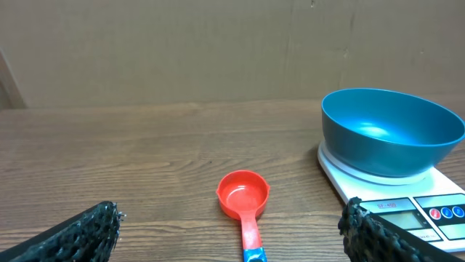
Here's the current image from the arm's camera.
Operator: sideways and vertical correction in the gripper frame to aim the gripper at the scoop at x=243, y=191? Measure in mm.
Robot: right 13, down 142
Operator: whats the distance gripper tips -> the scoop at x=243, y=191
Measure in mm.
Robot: 231
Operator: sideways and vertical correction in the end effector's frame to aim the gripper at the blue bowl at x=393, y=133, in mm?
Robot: right 258, down 97
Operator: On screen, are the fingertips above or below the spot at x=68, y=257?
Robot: above
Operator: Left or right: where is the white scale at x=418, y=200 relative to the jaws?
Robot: right
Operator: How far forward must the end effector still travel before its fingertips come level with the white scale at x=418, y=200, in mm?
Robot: 151
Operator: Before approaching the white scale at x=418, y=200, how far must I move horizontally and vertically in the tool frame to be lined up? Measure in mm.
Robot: right 228, down 130
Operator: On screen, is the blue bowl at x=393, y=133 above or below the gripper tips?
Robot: above
